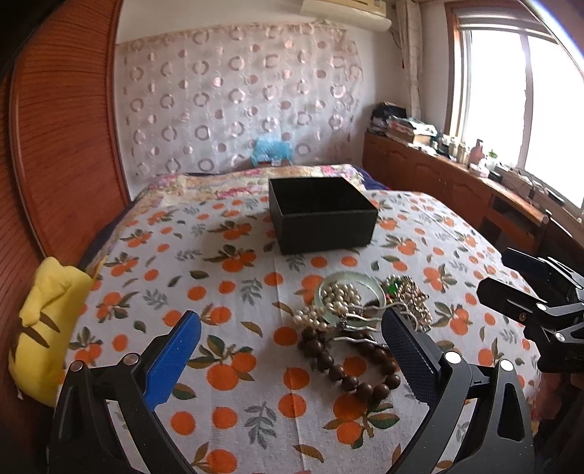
[request] From the camera, how far is pixel (169, 119)? Answer in a sentence.
[reply] From where the picture was taken, pixel (169, 119) is about 1.56m away.
[request] How far from pixel (169, 119) is pixel (264, 93)? Answer in a sentence.
[reply] A string stretched from pixel (264, 93) to pixel (169, 119) would measure 0.88m.
[request] Estimate the distance from the camera to pixel (264, 93). Answer in a sentence.
[reply] The z-distance from the camera to pixel (264, 93) is 1.66m.
[request] Guess how far pixel (355, 117) is from the lens. Answer in a sentence.
[reply] Pixel (355, 117) is at a depth of 1.92m.
[request] depth from camera for pixel (184, 212)
Answer in a sentence.
[reply] Judging by eye, pixel (184, 212) is 0.37m from the camera.
